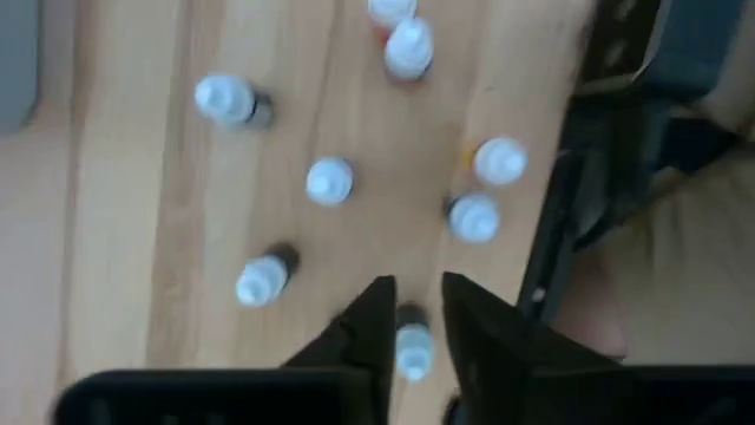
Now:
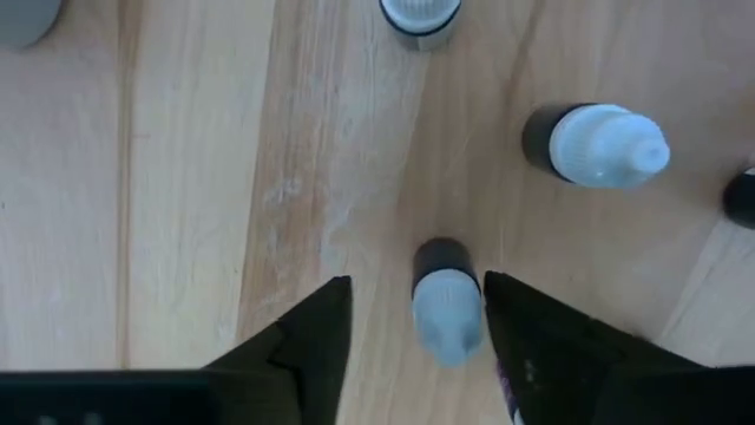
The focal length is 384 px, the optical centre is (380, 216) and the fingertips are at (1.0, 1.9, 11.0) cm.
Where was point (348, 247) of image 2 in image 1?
[221, 250]
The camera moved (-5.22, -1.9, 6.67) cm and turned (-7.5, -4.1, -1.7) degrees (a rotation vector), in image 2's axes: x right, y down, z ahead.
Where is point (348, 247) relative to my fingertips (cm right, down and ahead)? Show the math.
In image 1: (221, 250)
Lens distortion: small
Corrected for the turn = (221, 250) rotated by (7.5, 4.1, 1.7) degrees = (252, 195)
Disparity in x = 252 − 348 = -96 px
Pixels from centre = 252 − 380 = -128 px
Depth = (focal length × move right − pixels from centre × move ahead) ÷ disparity = (384 × (-5.22) − (-128) × 6.67) ÷ (-96) = (-2004.48 − (-853.76)) ÷ (-96) = -1150.72 ÷ (-96) = 12.0 cm
Right of the camera = (x − centre x) × depth ÷ focal length = (348 − 380) × 12.0 ÷ 384 = -1.0 cm
Down from the camera = (y − centre y) × depth ÷ focal length = (247 − 216) × 12.0 ÷ 384 = 1.0 cm
Offset = (right, down, depth) − fingertips = (-1.0, 1.0, 12.0) − (1.0, 1.9, 11.0) = (-2.0, -0.9, 1.0) cm
Between the fingers? maybe
